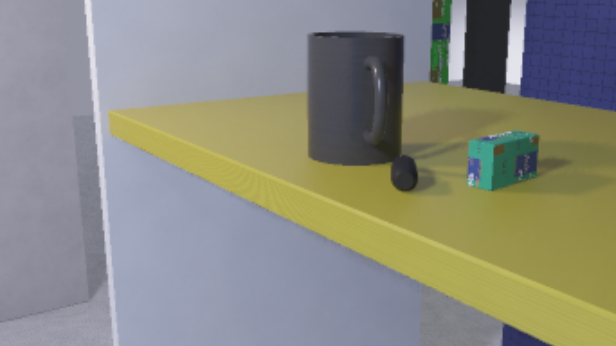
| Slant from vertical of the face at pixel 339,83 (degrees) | 0 |
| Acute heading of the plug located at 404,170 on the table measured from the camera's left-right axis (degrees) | 84 |
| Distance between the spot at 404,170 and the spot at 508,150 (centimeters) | 8 |
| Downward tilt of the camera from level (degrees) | 14 |
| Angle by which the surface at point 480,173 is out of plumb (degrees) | 0 |
